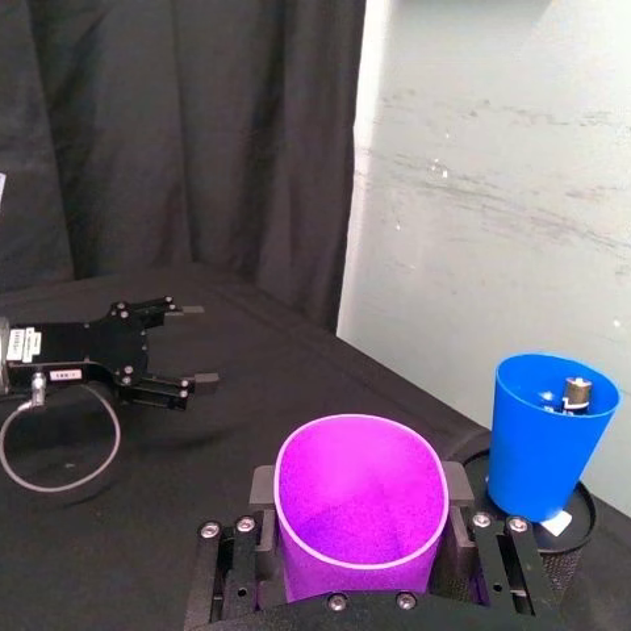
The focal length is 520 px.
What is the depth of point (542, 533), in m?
0.29
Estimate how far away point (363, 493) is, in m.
0.17
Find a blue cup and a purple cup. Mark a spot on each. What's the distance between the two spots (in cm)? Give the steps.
Blue cup: at (540, 447), depth ≈ 26.5 cm
Purple cup: at (360, 480), depth ≈ 16.8 cm
Offset in the image plane ≈ 10.1 cm
Depth offset = 26.5 − 16.8 = 9.7 cm
Distance = √(offset in the image plane² + depth offset²) = √(10.1² + 9.7²) = 14.0 cm
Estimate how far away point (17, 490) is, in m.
0.41
